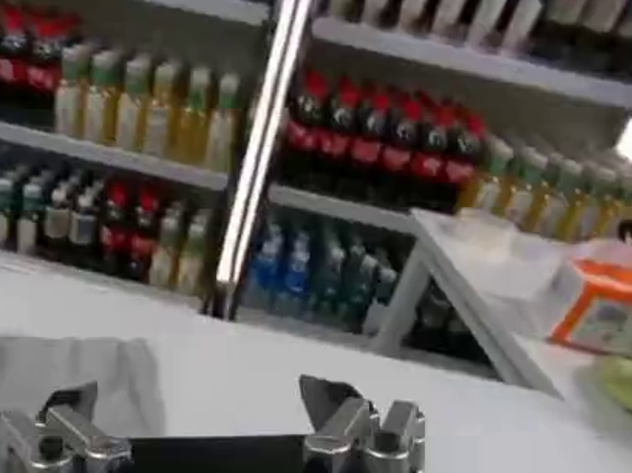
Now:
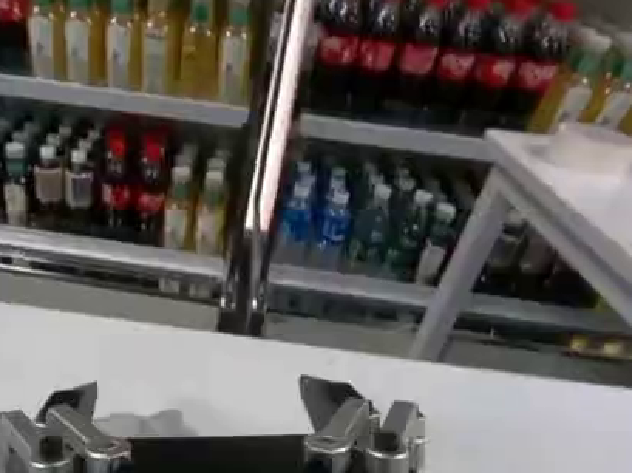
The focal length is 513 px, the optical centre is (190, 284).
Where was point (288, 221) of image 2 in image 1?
[256, 270]
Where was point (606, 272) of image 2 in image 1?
[474, 316]
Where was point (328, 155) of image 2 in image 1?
[294, 221]
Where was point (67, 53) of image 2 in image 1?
[85, 118]
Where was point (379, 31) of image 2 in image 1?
[336, 126]
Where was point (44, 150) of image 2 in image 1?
[56, 193]
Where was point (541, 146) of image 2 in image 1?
[449, 224]
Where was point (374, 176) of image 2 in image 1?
[331, 242]
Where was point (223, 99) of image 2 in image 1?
[208, 166]
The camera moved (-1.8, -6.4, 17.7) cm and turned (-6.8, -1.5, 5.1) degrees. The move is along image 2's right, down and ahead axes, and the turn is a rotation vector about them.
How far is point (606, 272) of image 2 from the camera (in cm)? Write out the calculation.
In image 1: (474, 316)
Lens distortion: too large to triangulate
Estimated depth ≈ 53.8 cm
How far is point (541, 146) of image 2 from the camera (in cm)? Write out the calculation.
In image 1: (449, 224)
Lens distortion: small
With the camera's turn undone = (449, 224) rotated by (6.8, 1.5, -5.1) degrees = (463, 135)
Disparity in x = 463 − 541 = -78 px
Pixels from centre = 463 − 190 = 273 px
Depth = (focal length × move right − pixels from centre × move ahead) ÷ disparity = (513 × (-1.8) − 273 × 17.7) ÷ (-78) = (-923.4 − 4832.1) ÷ (-78) = -5755.5 ÷ (-78) = 73.8 cm
